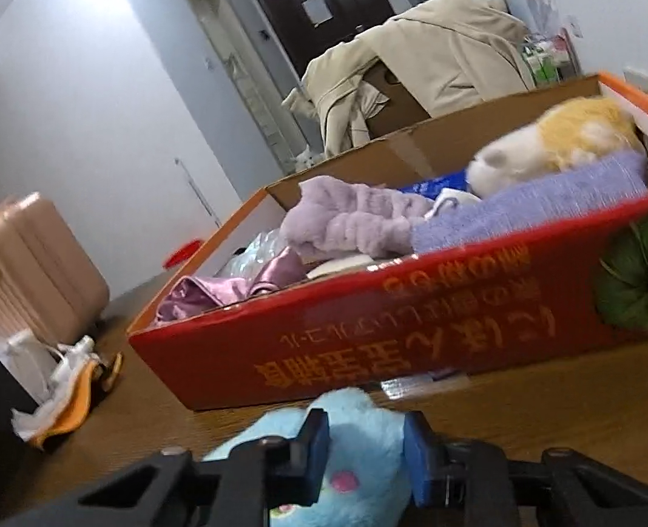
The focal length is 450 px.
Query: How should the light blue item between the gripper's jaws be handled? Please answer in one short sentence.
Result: It should be gripped gently, as it appears soft and could be squashed out of shape.
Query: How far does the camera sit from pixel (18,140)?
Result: Its depth is about 2888 mm.
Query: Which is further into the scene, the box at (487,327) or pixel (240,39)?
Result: That's pixel (240,39).
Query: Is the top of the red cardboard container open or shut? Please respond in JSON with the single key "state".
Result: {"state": "open"}
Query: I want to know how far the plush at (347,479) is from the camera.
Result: Its depth is about 121 mm.
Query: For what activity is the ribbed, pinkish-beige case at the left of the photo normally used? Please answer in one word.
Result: Travel
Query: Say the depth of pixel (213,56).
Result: That's 3088 mm.
